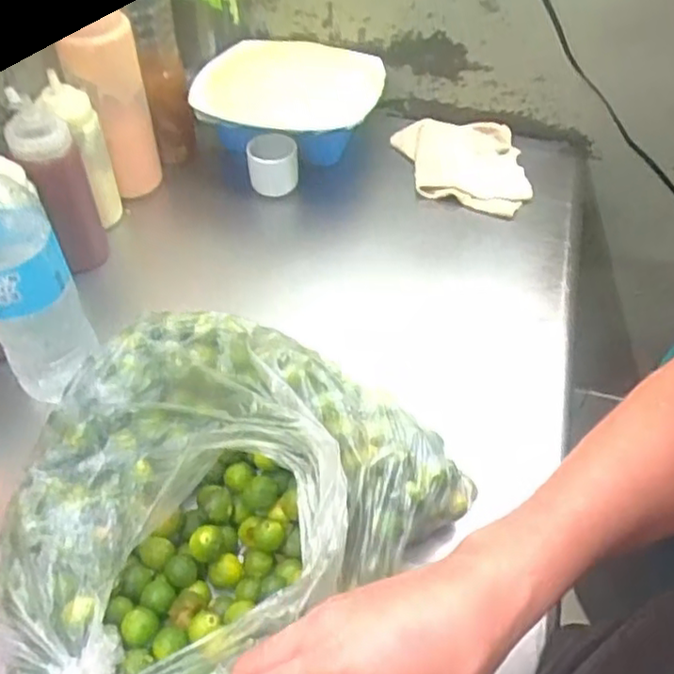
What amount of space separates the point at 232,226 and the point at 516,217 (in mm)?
352

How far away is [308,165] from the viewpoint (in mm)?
792

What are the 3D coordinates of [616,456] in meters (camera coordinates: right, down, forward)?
(0.148, 0.063, 0.353)

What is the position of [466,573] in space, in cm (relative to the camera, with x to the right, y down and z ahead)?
(6.5, 11.9, 33.4)

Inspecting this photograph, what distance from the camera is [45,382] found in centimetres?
59.6

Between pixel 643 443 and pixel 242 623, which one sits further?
pixel 242 623

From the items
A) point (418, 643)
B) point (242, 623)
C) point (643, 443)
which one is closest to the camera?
point (418, 643)

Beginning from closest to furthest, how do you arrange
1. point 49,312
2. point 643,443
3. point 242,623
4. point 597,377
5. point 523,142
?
point 643,443
point 242,623
point 49,312
point 523,142
point 597,377

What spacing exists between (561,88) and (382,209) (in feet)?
0.913

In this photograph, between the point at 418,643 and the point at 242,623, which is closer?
the point at 418,643

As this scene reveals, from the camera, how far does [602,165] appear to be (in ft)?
3.033

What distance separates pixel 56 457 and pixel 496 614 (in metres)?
0.355

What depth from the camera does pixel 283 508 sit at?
532 mm

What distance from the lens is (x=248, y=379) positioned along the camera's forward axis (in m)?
0.544

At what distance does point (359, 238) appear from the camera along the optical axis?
840 mm

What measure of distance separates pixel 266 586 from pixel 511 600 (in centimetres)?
22.4

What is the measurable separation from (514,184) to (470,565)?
0.595 metres

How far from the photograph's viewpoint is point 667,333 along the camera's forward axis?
44.32 inches

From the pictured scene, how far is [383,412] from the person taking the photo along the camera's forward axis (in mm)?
537

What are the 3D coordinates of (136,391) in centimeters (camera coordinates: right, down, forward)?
(-16.5, 4.5, 55.0)

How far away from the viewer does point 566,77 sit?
0.827 m

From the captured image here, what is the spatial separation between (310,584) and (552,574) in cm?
16.9
